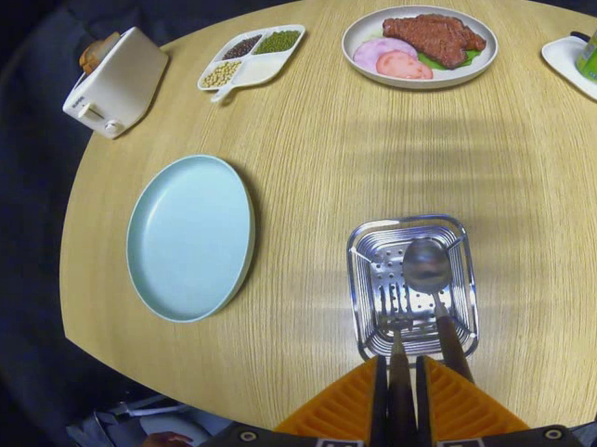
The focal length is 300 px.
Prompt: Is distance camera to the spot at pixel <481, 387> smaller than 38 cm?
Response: Yep.

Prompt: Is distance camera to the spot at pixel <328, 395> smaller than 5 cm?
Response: Nope.

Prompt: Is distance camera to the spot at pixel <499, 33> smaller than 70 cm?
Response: Yep.

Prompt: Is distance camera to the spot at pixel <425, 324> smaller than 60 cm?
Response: Yep.

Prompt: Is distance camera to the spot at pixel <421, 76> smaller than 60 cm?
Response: Yep.

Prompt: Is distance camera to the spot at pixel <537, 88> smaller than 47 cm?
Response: Yep.

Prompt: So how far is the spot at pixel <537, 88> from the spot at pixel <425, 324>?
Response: ~35.0 cm.

